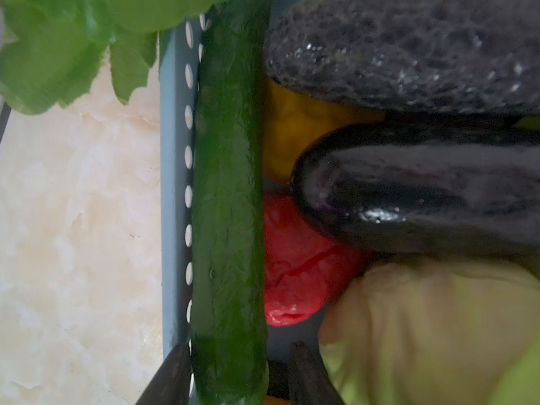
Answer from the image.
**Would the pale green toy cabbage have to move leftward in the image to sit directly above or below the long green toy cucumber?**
Yes.

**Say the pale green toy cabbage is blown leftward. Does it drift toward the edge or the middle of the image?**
The middle.

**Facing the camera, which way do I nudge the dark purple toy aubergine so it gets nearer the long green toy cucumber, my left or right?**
Right.

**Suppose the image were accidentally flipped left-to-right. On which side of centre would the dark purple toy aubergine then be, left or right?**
Left.

